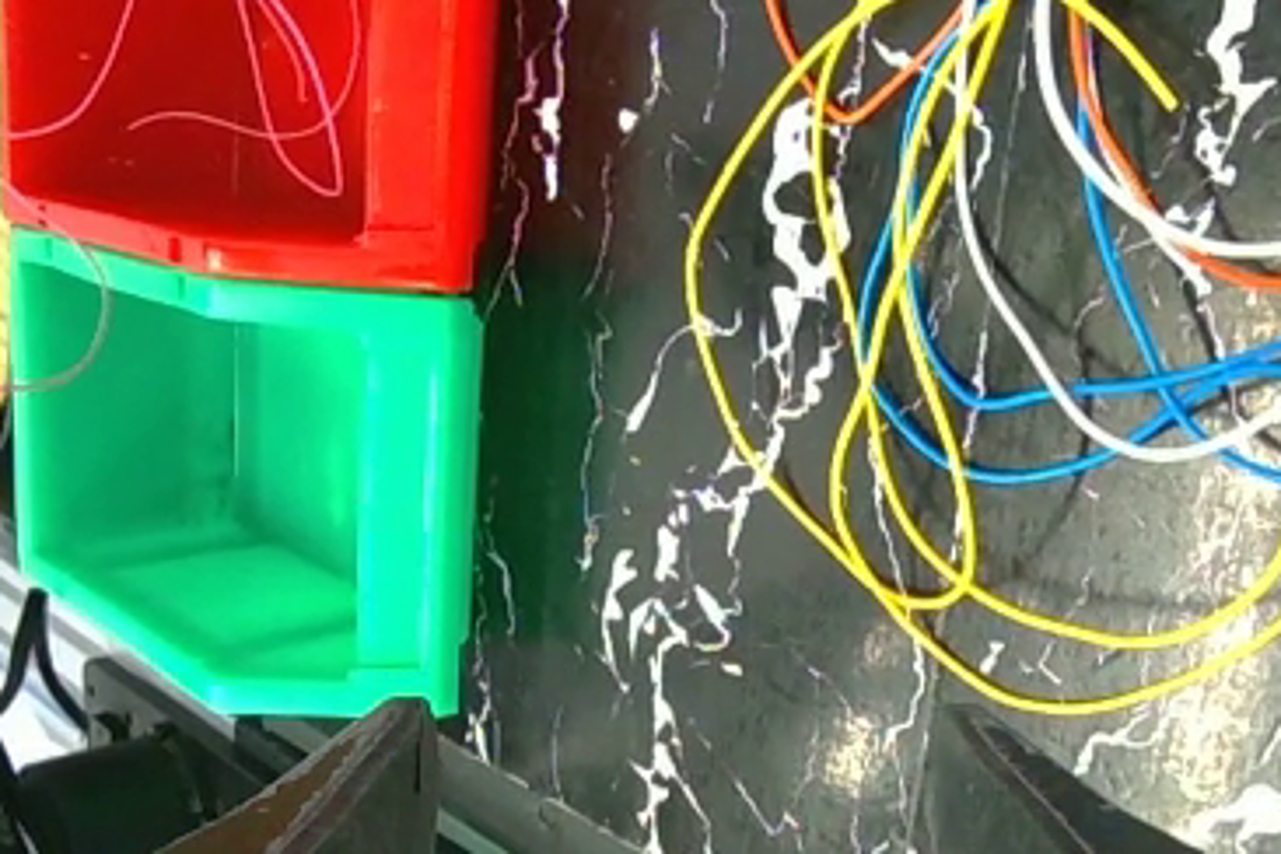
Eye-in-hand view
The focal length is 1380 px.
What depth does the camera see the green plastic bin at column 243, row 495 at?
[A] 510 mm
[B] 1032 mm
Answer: A
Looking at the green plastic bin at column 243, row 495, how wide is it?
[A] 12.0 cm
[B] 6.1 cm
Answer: A
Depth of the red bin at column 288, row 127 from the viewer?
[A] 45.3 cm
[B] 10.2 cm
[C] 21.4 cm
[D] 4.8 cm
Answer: A
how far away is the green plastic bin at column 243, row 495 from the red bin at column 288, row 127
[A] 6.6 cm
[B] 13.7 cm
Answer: B
